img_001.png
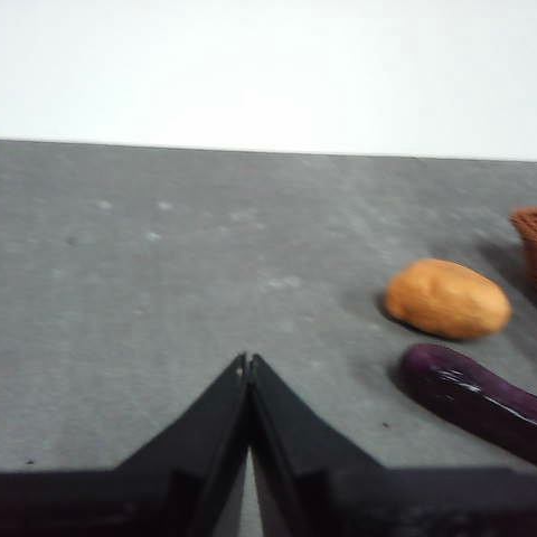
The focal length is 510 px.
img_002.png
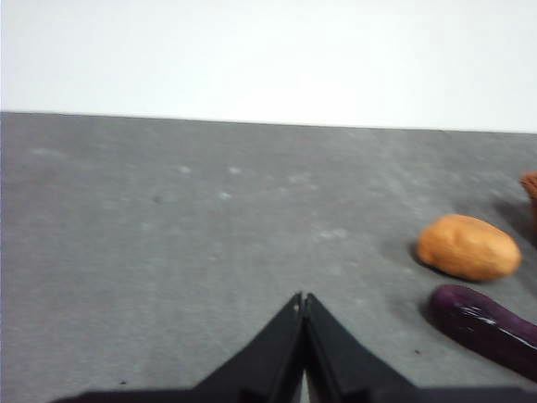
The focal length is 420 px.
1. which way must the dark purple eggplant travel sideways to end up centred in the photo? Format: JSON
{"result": "left"}
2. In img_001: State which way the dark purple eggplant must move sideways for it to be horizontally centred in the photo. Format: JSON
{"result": "left"}
